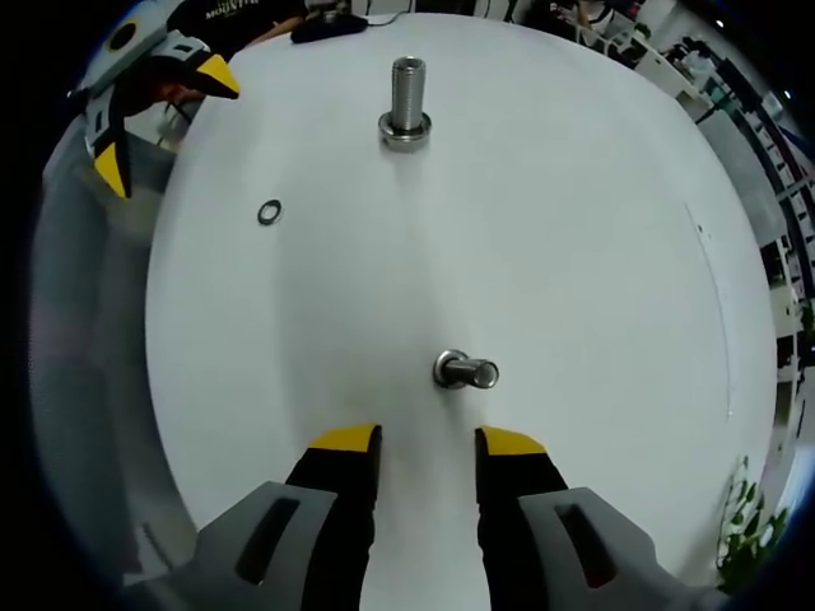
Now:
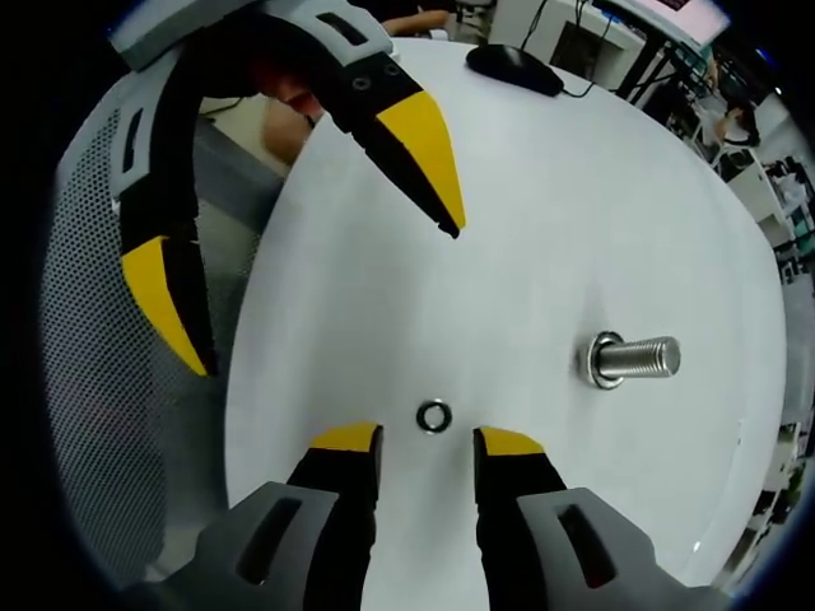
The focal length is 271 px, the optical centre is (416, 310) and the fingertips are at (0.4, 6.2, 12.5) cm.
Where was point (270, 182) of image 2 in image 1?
[166, 157]
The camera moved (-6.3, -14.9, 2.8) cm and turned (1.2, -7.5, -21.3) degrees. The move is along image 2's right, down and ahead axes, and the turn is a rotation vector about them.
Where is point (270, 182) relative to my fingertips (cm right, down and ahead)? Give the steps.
In image 1: (166, 157)
Lens distortion: too large to triangulate
Depth by eye ≈ 16.0 cm
Right of the camera ≈ -10.6 cm
Down from the camera ≈ -9.3 cm
Offset = (right, down, depth) - fingertips = (-10.6, -9.3, 16.0) - (0.4, 6.2, 12.5) = (-11.0, -15.5, 3.5) cm
Is that point where the fingertips would close? no
